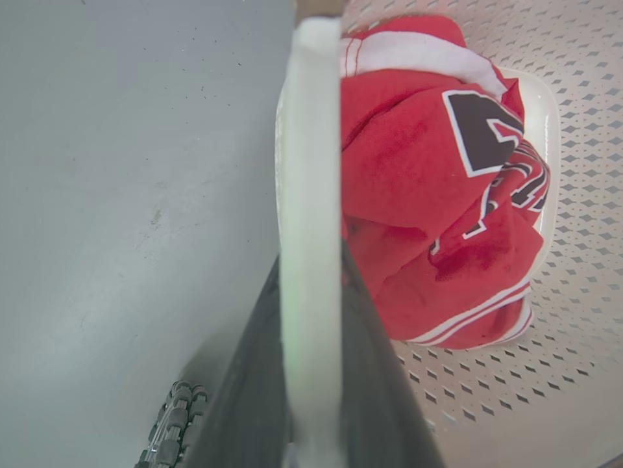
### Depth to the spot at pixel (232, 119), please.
Approximately 41.1 centimetres.

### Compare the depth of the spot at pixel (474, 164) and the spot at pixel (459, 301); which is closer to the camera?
The spot at pixel (474, 164) is nearer.

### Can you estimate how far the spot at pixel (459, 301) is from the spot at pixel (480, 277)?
Around 1.9 centimetres.

